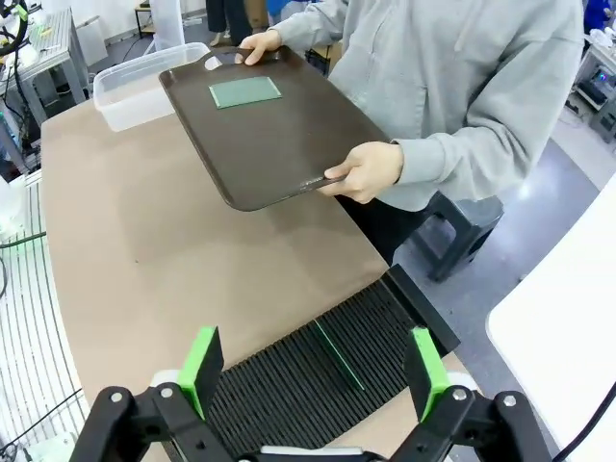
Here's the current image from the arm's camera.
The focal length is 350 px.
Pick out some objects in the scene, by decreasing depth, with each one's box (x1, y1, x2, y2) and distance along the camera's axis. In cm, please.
- gray plastic stool: [413, 192, 503, 282]; 130.4 cm
- white table: [0, 9, 88, 126]; 130.1 cm
- clear plastic container: [93, 43, 209, 132]; 84.4 cm
- white table: [487, 176, 616, 462]; 58.9 cm
- green rectangular plate: [209, 77, 282, 109]; 57.5 cm
- white table: [0, 170, 89, 447]; 56.7 cm
- black slotted rack: [207, 267, 459, 456]; 49.8 cm

